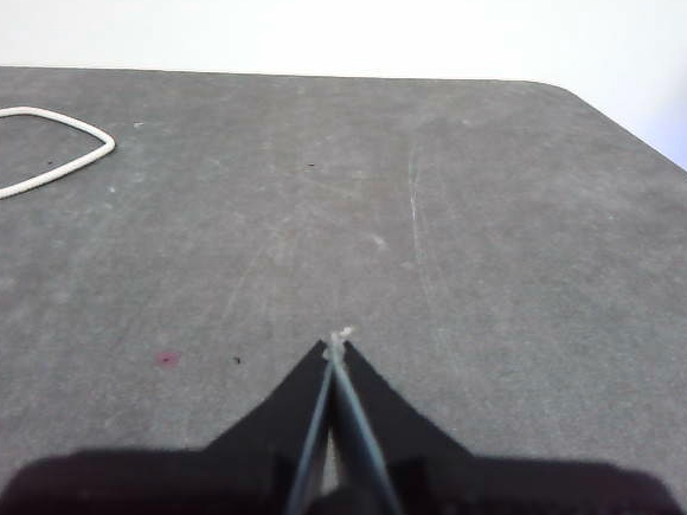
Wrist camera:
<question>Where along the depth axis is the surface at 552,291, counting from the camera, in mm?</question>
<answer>356</answer>
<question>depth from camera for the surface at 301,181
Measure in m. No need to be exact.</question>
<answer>0.46</answer>
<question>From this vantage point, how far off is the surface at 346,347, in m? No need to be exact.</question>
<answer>0.13</answer>
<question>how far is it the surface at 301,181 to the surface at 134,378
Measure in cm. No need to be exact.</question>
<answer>24</answer>
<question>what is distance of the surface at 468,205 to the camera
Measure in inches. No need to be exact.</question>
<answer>18</answer>
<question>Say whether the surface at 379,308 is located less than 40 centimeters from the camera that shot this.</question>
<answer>Yes.</answer>
